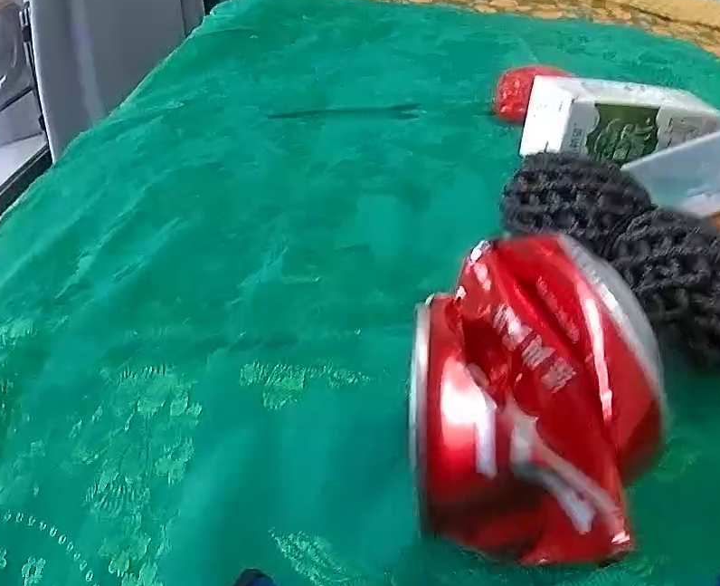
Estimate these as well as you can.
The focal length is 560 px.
1. So how far is the surface at (494, 275) from the crushed red can at pixel (532, 401)?
around 0.044 metres
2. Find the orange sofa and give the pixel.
I can't tell, because I don't see any orange sofa.
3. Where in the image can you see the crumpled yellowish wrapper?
I don't see the crumpled yellowish wrapper anywhere in the frame.
